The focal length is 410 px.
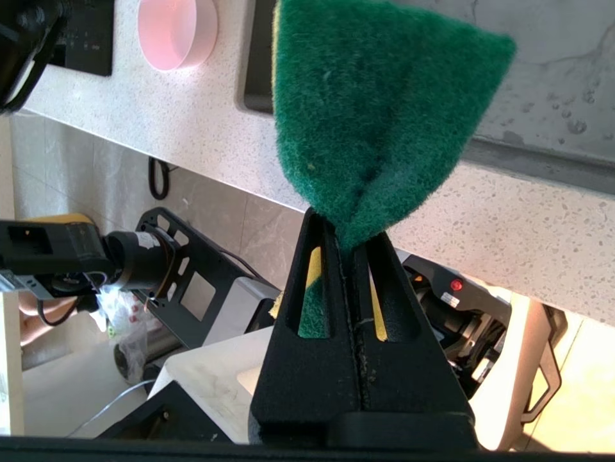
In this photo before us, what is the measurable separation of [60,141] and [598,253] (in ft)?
9.755

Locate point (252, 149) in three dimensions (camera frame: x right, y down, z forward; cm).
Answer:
(-6.9, -10.2, 52.1)

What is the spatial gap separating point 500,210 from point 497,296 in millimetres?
689

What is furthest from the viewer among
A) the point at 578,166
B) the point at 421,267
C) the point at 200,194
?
the point at 200,194

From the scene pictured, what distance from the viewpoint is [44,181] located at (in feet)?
9.200

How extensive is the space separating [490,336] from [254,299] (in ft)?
2.678

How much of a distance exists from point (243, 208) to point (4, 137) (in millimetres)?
893

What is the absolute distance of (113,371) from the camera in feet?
6.436

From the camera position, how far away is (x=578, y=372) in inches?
44.31

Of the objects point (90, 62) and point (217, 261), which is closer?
point (217, 261)

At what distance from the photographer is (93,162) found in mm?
2404

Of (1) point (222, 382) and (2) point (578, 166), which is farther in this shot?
(2) point (578, 166)

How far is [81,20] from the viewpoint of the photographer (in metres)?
0.687

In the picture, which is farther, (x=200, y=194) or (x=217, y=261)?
(x=200, y=194)

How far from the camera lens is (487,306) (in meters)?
1.001

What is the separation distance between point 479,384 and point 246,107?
918 mm

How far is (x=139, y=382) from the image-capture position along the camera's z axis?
186.3 centimetres

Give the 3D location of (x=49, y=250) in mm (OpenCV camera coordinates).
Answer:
(-300, 23, 475)

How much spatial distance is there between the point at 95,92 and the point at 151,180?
1430 mm

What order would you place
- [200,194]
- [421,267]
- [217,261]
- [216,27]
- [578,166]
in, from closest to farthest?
[578,166] < [216,27] < [217,261] < [421,267] < [200,194]

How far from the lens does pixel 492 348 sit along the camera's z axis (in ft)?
3.603

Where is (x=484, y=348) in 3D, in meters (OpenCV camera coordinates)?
(0.479, 0.316, 1.125)

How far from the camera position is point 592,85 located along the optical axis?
474mm
